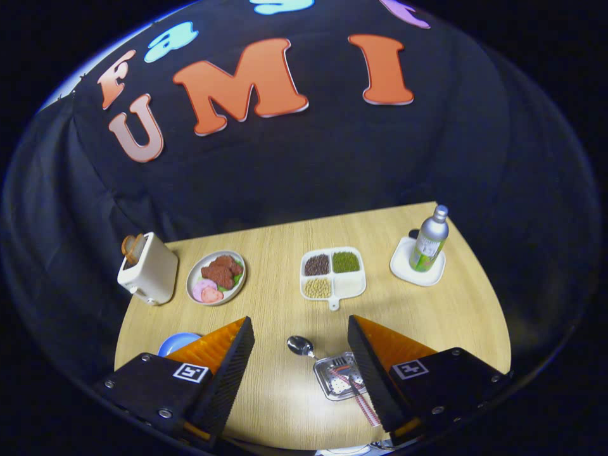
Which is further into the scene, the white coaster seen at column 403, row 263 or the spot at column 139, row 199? The spot at column 139, row 199 is deeper.
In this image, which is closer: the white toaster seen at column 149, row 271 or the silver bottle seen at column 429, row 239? The silver bottle sits closer.
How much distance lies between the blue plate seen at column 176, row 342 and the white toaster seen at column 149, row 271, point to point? Looks like 9.6 in.
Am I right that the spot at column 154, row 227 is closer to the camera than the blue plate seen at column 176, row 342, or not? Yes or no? No
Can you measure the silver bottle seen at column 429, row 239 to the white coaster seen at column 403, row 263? They're about 5.7 in apart.
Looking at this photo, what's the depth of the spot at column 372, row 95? Roughly 15.8 in from the viewpoint.
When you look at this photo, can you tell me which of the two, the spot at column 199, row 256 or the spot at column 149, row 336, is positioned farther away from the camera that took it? The farther one is the spot at column 199, row 256.
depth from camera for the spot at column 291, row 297 18.0 in or so.
